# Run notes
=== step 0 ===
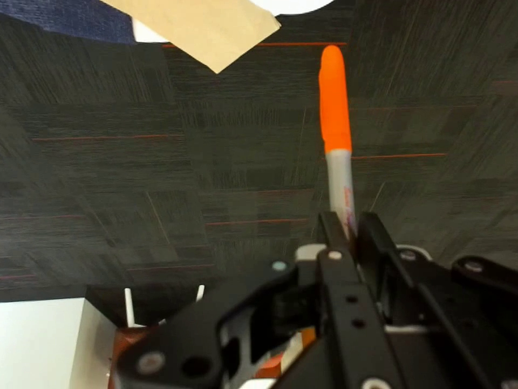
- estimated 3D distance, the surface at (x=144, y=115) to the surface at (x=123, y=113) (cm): 8
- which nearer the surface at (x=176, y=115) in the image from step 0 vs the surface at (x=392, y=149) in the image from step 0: surface at (x=176, y=115) in the image from step 0
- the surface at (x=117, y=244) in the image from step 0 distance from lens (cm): 249
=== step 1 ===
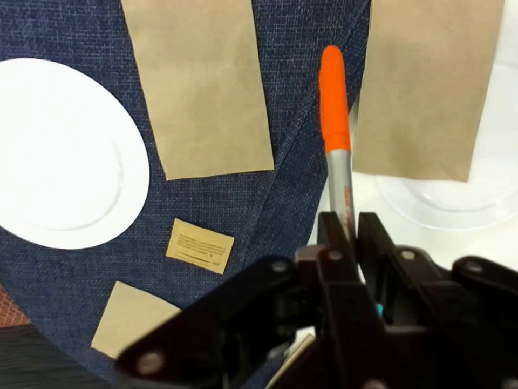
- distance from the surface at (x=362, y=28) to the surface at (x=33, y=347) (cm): 161
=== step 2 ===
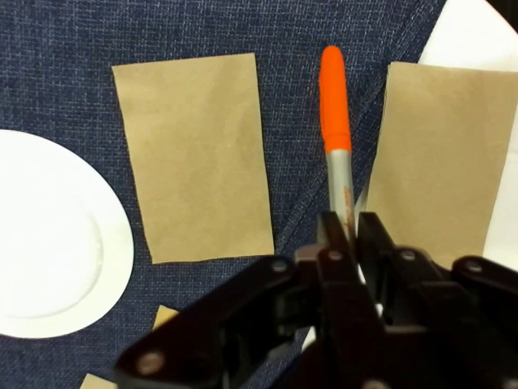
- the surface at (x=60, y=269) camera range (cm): 35
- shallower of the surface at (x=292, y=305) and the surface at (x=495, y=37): surface at (x=292, y=305)
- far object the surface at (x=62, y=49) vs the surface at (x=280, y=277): surface at (x=62, y=49)
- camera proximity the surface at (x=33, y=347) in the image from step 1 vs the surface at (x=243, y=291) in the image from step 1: surface at (x=243, y=291) in the image from step 1
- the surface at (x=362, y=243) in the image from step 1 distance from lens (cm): 16
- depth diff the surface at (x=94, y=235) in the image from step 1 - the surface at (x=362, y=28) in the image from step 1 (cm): 10
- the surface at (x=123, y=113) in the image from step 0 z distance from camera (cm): 155
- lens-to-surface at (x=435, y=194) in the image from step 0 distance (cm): 217
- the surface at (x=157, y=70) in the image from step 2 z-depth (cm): 30
